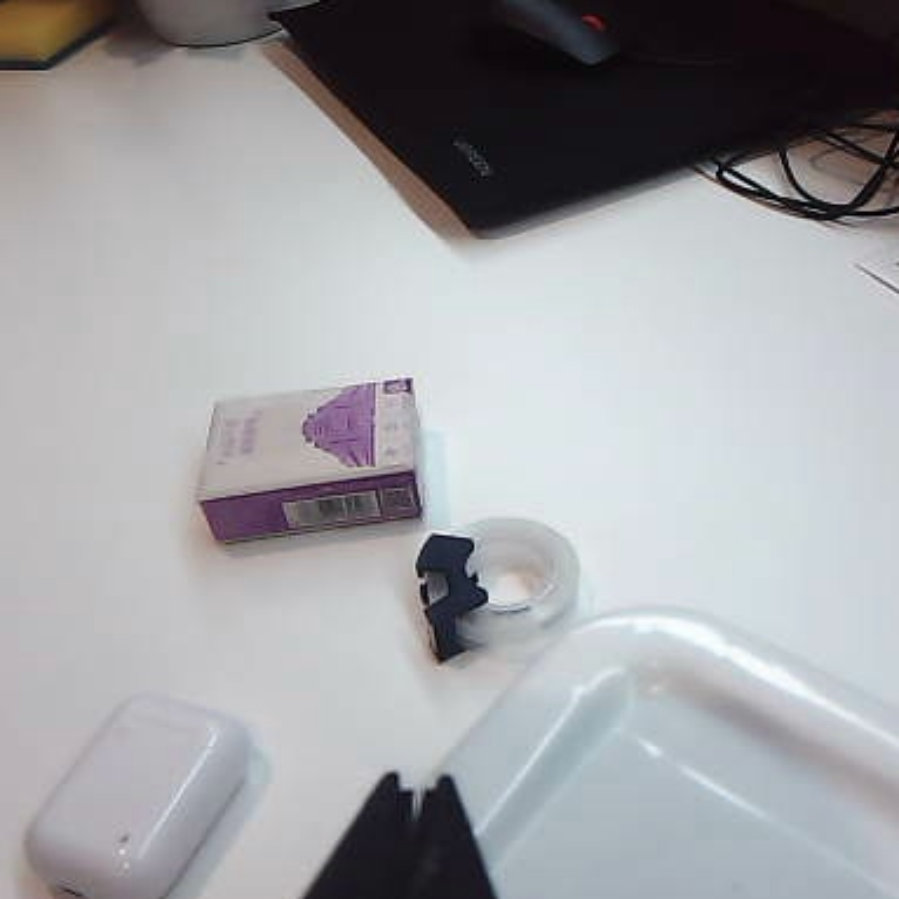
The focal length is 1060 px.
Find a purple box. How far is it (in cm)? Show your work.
Position in the image: (311, 461)
Opposite edges: (199, 476), (420, 448)
Size in the image = √((420 − 199)² + (476 − 448)²) = 223 px
True size ≈ 7.6 cm
Distance from the camera = focal length × true size / size in the image = 1060 × 7.6 / 223 = 36.1 cm
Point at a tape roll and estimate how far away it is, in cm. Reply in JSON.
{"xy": [503, 573], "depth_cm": 34.0}
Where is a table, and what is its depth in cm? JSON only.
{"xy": [41, 268], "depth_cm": 54.3}
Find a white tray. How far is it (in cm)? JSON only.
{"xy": [810, 832], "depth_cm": 26.7}
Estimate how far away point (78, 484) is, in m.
0.408
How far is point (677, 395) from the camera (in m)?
0.416
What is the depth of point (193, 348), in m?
0.473
